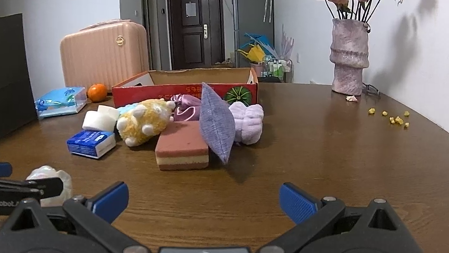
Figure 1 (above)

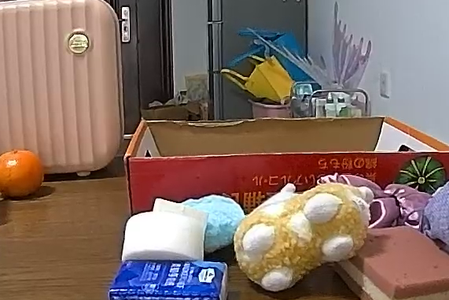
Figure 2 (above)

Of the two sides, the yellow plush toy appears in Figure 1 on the left.
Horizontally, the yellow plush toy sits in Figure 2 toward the right.
